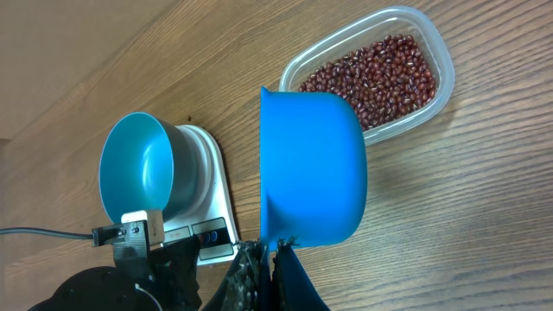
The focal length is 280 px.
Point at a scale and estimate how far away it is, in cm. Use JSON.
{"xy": [206, 220], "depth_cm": 41.5}
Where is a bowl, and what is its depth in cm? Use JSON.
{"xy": [149, 161], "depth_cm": 45.5}
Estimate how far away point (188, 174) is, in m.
0.371
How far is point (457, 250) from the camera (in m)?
0.278
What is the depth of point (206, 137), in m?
0.426
